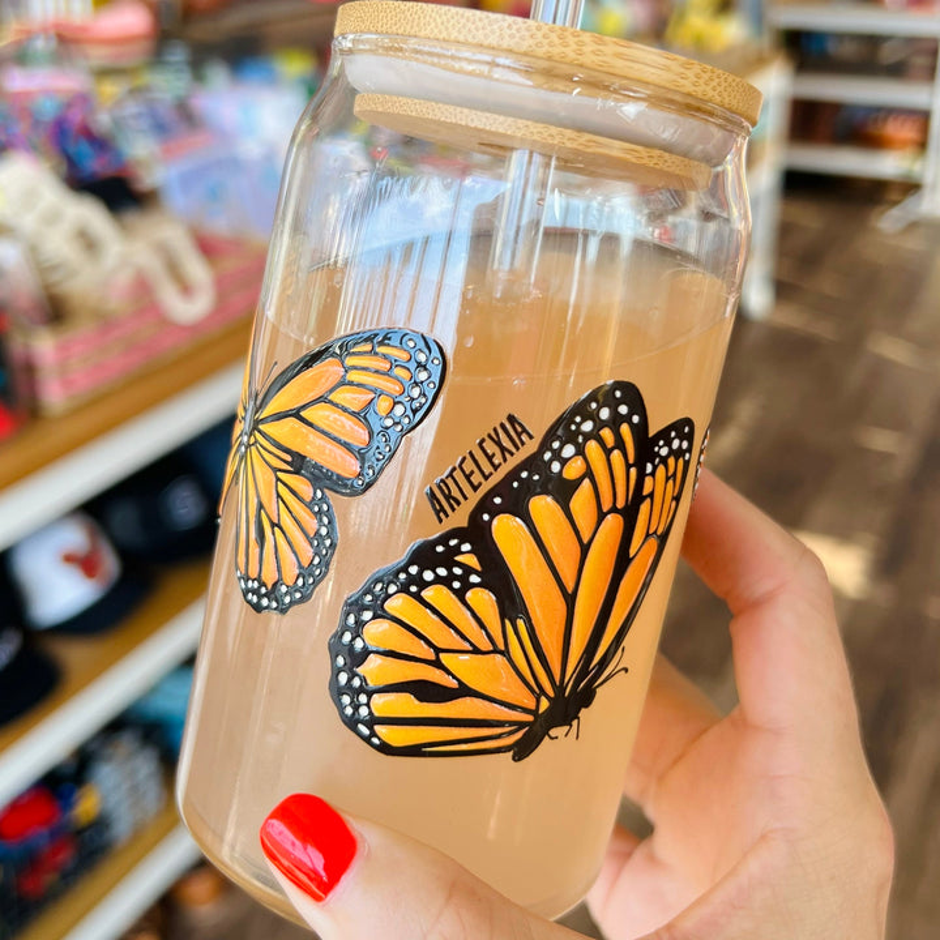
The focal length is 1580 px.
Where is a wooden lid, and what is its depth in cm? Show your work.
Location: (529, 139)
Edges: (354, 105), (709, 175)
Apparent span = √((709 - 354)² + (175 - 105)²) = 362 px
Real span ≈ 5.8 cm
Distance from the camera = focal length × real span / apparent span = 1580 × 5.8 / 362 = 25.3 cm
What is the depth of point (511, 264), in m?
0.255
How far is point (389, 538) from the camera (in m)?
0.252
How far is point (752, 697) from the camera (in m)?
0.319
